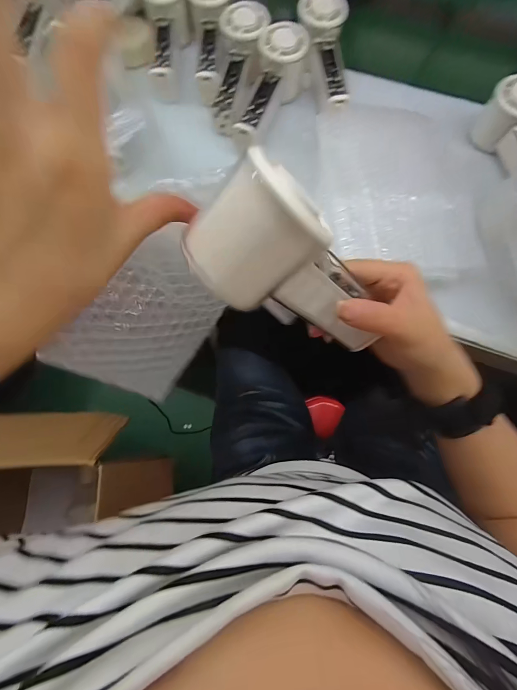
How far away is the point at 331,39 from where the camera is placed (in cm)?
39.7

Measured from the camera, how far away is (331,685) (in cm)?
12.3

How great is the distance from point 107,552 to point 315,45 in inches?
22.17

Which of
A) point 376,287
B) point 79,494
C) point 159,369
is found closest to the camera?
point 376,287

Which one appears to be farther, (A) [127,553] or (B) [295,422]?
(B) [295,422]

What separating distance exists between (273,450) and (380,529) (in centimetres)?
24.6

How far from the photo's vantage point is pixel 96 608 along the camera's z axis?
143mm

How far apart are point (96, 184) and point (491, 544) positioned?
30.0 centimetres

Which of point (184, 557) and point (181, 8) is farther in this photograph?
point (181, 8)

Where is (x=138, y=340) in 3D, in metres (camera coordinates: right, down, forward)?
(-0.088, -0.003, 0.229)

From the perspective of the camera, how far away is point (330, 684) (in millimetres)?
123

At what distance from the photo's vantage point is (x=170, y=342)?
251mm

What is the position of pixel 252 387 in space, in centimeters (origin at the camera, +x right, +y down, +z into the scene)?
(-1.0, 7.2, 52.4)

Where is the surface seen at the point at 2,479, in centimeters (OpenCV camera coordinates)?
(-70.2, 36.9, 85.5)

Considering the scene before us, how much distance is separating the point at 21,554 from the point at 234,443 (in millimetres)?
297

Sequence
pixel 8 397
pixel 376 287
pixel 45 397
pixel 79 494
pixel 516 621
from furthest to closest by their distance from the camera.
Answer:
1. pixel 79 494
2. pixel 45 397
3. pixel 8 397
4. pixel 376 287
5. pixel 516 621

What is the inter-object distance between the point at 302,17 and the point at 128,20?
229 millimetres

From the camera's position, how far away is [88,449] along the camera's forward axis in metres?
0.639

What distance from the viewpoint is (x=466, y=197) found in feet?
1.089

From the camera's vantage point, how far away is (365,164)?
1.100 ft

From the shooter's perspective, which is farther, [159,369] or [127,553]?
[159,369]

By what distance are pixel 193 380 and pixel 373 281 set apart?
88.8cm

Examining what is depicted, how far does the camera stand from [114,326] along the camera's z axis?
0.212 meters
